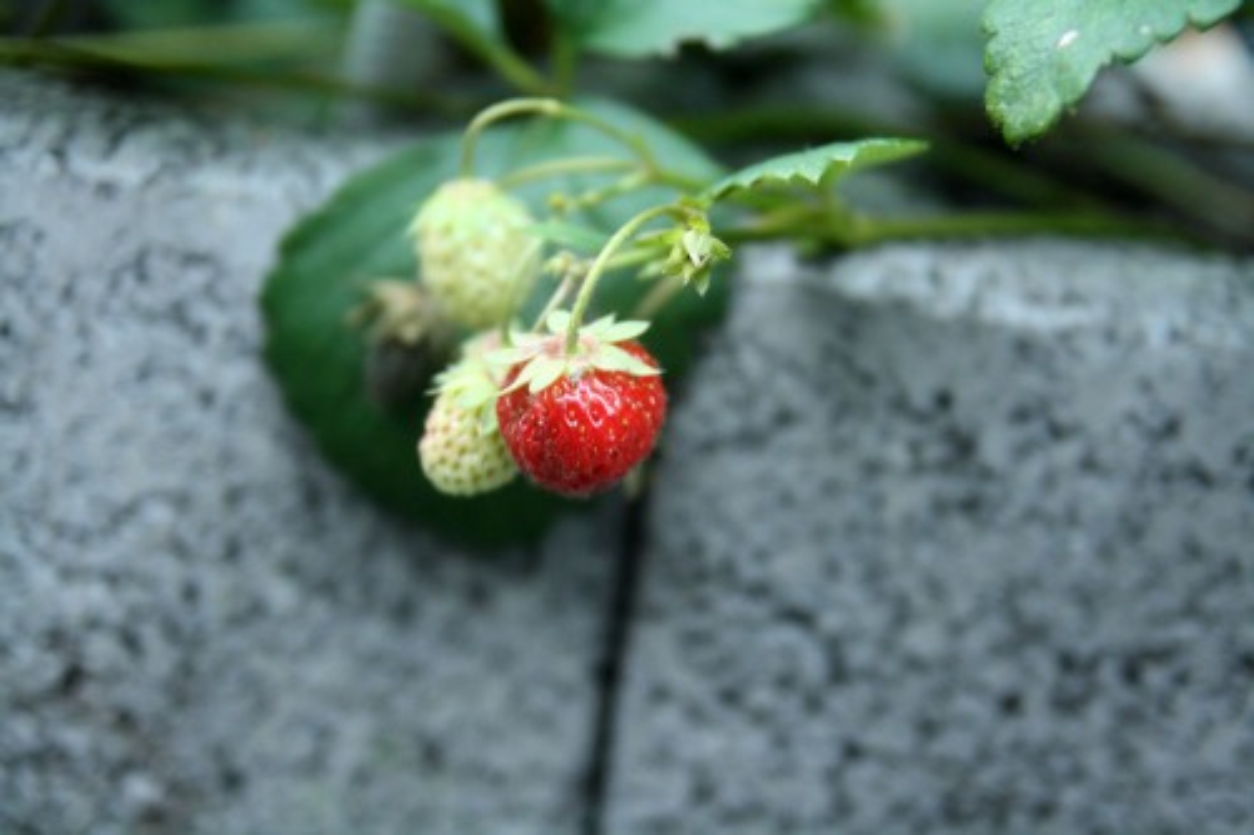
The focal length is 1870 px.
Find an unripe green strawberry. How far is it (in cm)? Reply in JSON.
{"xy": [465, 432], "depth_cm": 15.9}
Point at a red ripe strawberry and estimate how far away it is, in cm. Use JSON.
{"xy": [583, 407], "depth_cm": 15.0}
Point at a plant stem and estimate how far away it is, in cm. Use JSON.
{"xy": [936, 226], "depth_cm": 20.2}
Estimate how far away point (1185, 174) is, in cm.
24.2
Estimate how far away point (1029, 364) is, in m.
0.189
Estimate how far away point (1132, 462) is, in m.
0.188
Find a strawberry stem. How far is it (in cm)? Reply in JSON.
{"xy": [553, 114], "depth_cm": 18.0}
